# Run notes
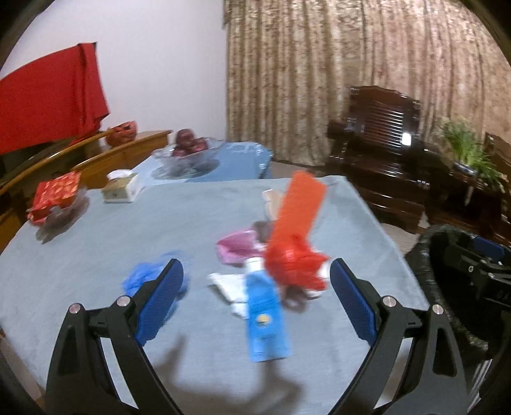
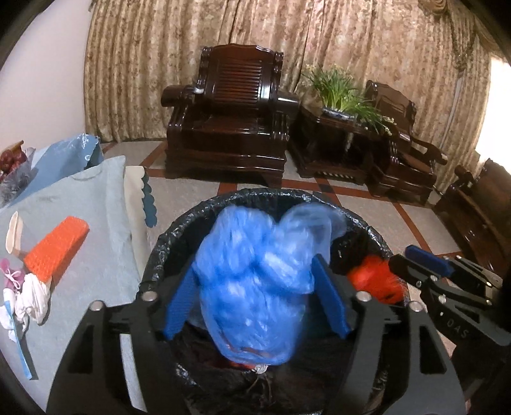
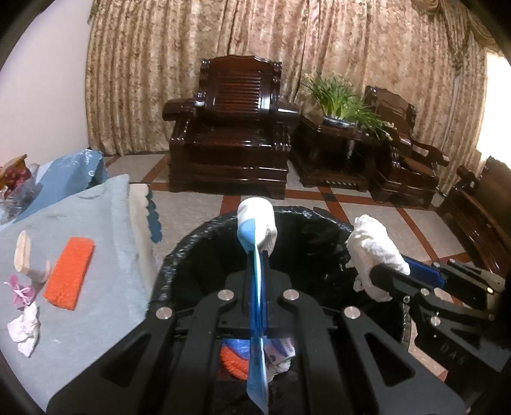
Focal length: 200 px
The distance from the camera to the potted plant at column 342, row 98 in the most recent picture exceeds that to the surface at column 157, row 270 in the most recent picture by 956 millimetres.
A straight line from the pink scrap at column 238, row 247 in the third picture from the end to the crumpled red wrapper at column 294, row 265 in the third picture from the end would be 118 millimetres long.
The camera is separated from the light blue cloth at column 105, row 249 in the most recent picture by 239 millimetres.
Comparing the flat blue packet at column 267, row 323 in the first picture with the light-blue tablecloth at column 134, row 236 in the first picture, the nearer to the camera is the flat blue packet.
